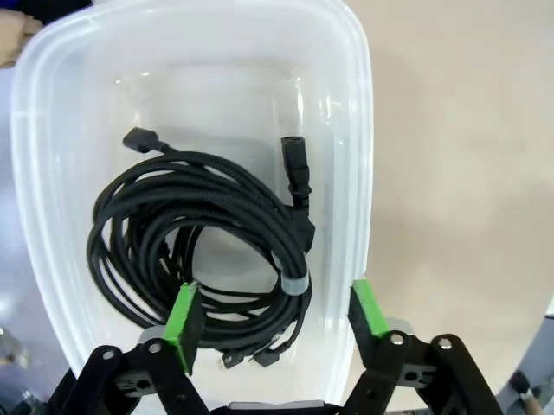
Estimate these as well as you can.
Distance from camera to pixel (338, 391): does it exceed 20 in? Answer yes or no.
no

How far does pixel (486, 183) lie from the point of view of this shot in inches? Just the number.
10.3

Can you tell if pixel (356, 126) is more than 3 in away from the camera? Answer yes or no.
yes

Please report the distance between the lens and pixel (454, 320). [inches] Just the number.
12.1

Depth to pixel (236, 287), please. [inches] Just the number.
11.3

